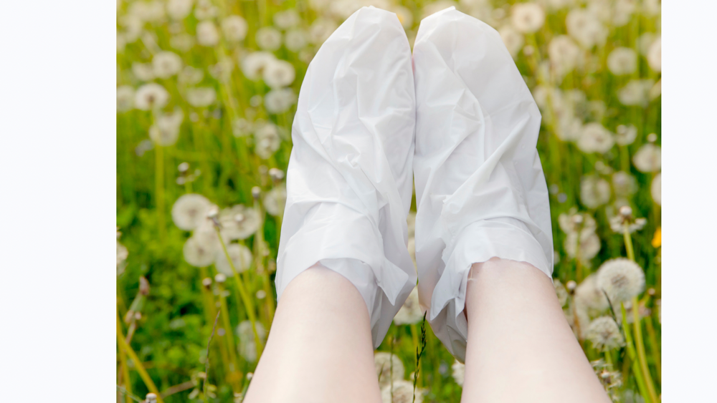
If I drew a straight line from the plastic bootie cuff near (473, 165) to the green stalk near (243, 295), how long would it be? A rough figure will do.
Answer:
The straight-line distance between the plastic bootie cuff near (473, 165) and the green stalk near (243, 295) is 22 centimeters.
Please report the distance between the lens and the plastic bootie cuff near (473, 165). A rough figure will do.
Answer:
Along the camera's viewing axis, the plastic bootie cuff near (473, 165) is 52 centimeters out.
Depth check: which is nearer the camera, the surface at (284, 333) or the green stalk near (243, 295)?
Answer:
Comparing the surface at (284, 333) with the green stalk near (243, 295), the nearer to the camera is the surface at (284, 333).
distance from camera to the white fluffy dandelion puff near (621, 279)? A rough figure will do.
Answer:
Judging by eye, the white fluffy dandelion puff near (621, 279) is 49 centimeters from the camera.
